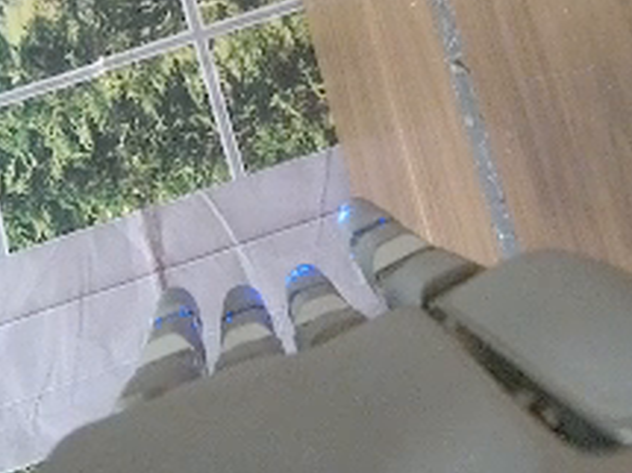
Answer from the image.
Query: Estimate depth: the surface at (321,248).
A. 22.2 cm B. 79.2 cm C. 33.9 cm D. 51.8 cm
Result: D
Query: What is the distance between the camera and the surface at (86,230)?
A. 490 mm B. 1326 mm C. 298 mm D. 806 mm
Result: A
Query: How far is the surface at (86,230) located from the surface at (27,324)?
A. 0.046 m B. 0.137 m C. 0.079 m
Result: C
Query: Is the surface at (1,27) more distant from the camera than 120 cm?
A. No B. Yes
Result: A
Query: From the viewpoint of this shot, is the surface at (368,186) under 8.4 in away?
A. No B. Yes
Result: A
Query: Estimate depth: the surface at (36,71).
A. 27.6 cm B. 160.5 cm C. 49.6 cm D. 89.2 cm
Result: C
